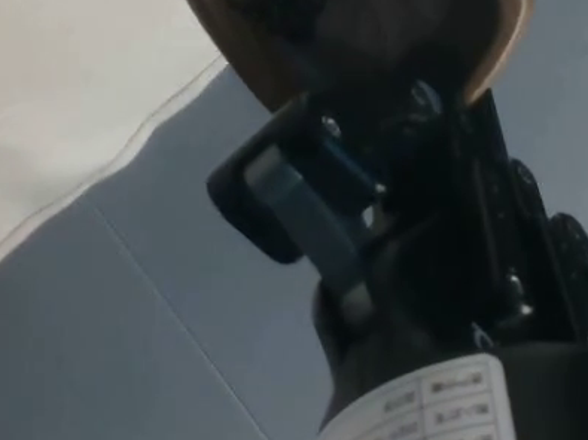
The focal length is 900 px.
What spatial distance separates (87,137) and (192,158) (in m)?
0.659

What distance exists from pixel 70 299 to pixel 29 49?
0.867 meters

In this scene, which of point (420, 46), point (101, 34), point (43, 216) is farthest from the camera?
point (43, 216)

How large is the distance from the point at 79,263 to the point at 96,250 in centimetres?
3.2

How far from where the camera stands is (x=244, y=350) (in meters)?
1.202

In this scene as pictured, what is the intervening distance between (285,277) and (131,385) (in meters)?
0.267

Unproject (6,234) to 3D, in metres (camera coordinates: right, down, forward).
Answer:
(-0.187, 0.009, 0.600)

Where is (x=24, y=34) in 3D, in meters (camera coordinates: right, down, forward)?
(-0.128, -0.088, 0.438)

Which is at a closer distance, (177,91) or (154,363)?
(177,91)

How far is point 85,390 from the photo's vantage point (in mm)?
1270

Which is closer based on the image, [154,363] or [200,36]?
[200,36]

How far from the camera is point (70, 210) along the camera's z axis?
50.09 inches

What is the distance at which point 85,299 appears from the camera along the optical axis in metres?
1.269

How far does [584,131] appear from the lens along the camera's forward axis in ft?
3.513

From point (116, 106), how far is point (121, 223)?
71.4cm

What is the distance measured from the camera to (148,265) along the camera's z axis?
124.2 cm

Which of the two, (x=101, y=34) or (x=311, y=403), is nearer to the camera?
(x=101, y=34)

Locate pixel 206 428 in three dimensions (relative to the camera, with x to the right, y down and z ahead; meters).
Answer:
(-0.117, 0.280, 1.218)

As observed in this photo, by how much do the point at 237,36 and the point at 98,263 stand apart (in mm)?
1045

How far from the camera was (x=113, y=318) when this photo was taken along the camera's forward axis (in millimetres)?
1258

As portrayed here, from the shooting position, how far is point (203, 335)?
48.01 inches

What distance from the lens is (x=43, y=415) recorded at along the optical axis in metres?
1.289

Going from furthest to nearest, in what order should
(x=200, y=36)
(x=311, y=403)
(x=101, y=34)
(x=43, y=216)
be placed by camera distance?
1. (x=311, y=403)
2. (x=43, y=216)
3. (x=200, y=36)
4. (x=101, y=34)
